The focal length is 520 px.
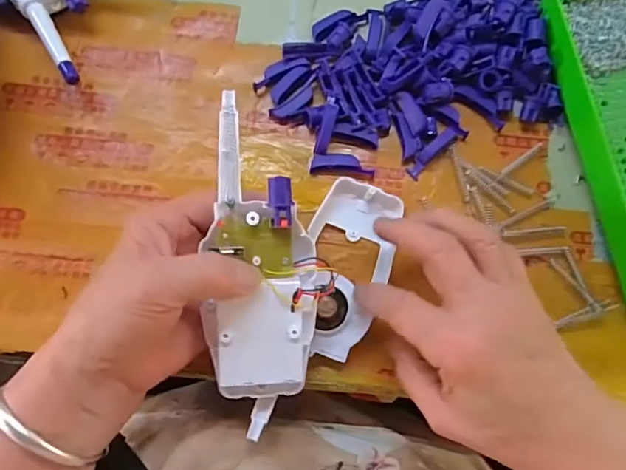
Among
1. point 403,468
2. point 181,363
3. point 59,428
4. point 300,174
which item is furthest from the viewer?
point 300,174

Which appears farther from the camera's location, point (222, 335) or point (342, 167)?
point (342, 167)

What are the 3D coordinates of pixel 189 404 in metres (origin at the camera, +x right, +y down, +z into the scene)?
(-0.084, 0.115, 0.352)

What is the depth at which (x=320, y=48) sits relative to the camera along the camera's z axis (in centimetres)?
36.5

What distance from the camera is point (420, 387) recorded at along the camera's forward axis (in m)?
0.291

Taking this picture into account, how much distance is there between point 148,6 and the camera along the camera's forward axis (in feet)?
1.233

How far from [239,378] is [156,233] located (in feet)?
0.298

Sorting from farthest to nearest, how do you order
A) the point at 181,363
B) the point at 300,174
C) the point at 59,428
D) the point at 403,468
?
1. the point at 300,174
2. the point at 403,468
3. the point at 181,363
4. the point at 59,428

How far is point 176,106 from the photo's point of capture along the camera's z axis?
0.361 m

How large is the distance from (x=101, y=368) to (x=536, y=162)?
0.300m

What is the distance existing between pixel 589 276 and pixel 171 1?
0.349 meters

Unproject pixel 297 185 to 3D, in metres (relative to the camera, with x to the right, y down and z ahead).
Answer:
(-0.010, -0.034, 0.350)

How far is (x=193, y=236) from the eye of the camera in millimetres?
289

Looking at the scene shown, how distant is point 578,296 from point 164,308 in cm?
25.5

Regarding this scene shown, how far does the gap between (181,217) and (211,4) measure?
18.1 centimetres

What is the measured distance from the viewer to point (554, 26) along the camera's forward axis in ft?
1.133

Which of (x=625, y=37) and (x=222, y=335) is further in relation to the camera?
(x=625, y=37)

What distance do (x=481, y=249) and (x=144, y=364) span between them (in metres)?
0.186

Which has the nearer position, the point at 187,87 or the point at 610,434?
the point at 610,434

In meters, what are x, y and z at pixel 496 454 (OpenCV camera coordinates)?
(0.092, 0.110, 0.261)

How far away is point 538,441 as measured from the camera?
0.838 ft

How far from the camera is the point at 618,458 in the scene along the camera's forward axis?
9.94 inches

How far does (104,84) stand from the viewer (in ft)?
1.200
